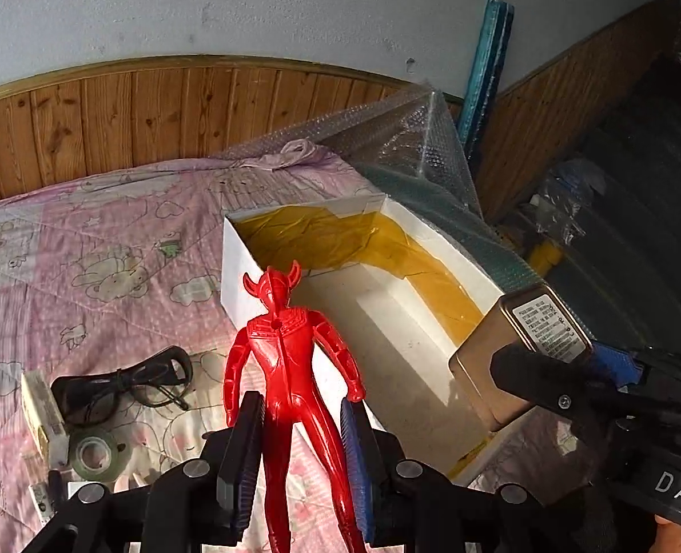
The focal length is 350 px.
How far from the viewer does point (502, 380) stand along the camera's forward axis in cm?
13.4

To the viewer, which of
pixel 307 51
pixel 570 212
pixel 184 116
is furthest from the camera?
pixel 570 212

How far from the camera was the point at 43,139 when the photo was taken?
1.320 feet

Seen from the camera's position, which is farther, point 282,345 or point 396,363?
point 396,363

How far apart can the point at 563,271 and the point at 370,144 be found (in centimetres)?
101.8

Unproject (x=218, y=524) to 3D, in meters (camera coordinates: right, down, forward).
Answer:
(-0.025, 0.053, 0.058)

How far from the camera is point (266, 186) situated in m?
0.63

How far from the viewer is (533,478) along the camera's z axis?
316 millimetres

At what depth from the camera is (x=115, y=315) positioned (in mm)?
331

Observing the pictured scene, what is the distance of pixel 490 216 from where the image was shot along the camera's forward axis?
1.48 metres

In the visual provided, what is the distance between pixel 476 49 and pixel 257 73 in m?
0.64

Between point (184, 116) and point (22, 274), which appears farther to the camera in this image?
point (184, 116)

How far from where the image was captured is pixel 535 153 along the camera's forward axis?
4.386 feet

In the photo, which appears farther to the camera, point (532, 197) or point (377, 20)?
point (532, 197)

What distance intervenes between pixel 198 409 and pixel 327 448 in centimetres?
23.4

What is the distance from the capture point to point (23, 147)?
0.38 m

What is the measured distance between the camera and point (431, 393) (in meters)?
0.38

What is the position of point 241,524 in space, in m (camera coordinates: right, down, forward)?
(-0.021, 0.055, 0.062)

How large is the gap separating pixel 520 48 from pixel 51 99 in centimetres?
122.6

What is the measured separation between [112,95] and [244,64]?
0.24 m

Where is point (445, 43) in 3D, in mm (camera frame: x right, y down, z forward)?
(285, -605, 738)

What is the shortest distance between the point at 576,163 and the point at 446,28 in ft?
3.83

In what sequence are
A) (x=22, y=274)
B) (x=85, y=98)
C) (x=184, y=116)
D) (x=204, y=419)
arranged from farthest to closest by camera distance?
(x=184, y=116), (x=85, y=98), (x=22, y=274), (x=204, y=419)
